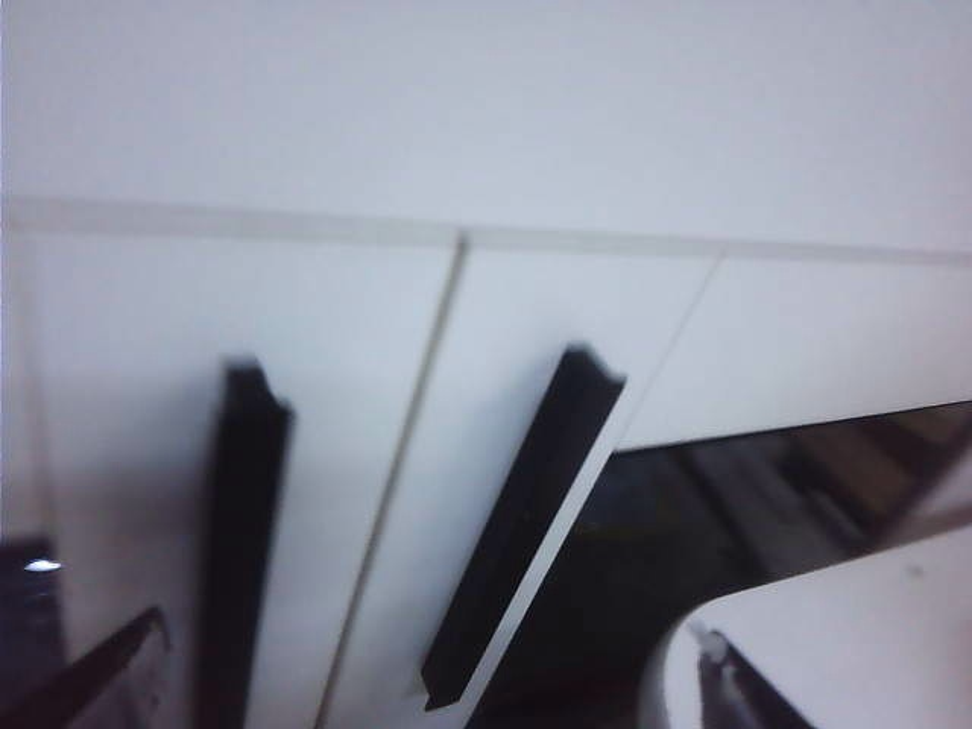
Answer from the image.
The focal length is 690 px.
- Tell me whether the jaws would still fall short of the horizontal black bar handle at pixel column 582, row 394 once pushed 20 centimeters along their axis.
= no
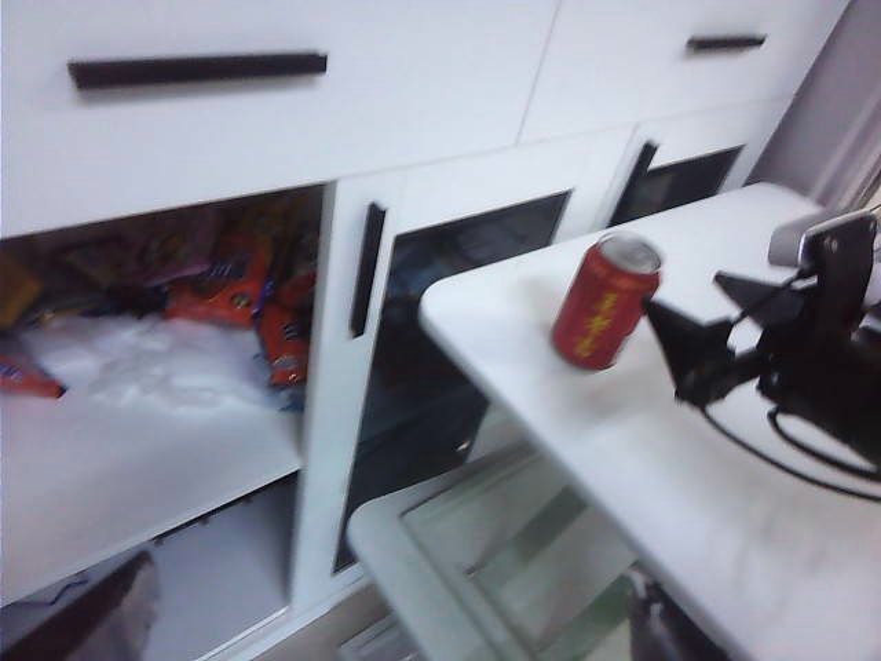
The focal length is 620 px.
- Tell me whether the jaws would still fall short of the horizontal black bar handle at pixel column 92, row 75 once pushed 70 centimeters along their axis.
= no
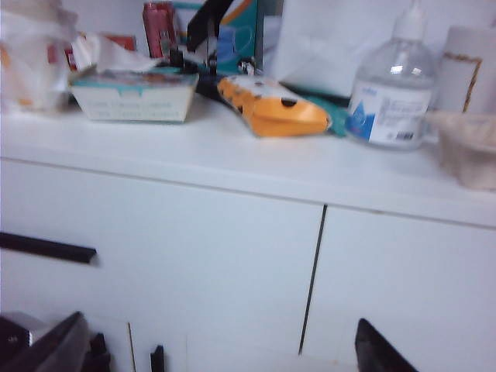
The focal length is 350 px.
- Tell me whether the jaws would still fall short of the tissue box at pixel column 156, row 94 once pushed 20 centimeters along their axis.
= yes
